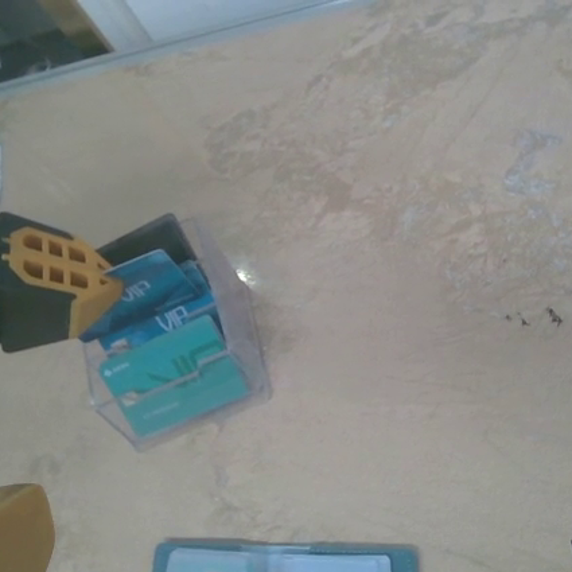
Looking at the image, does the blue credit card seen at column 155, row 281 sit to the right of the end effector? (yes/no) No
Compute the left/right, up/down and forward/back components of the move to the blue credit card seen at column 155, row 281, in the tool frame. Left 10.3 centimeters, down 5.7 centimeters and forward 24.1 centimeters
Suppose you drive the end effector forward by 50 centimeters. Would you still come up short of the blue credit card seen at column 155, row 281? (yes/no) No
